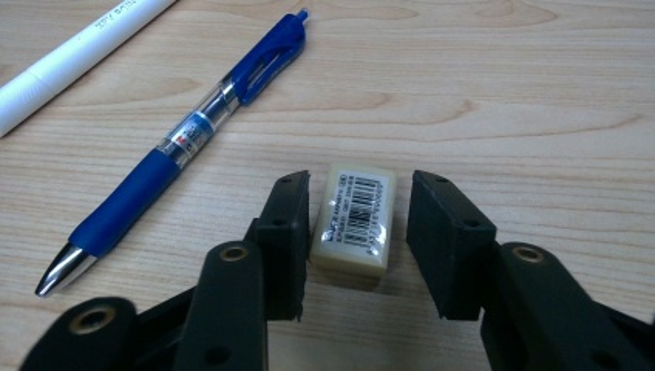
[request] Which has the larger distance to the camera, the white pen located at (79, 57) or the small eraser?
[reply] the white pen
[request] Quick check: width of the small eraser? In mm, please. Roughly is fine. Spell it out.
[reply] twenty-one millimetres
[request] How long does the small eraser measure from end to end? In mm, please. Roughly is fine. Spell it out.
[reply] thirty-four millimetres
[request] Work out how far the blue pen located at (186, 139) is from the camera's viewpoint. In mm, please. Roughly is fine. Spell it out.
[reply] one hundred twenty millimetres
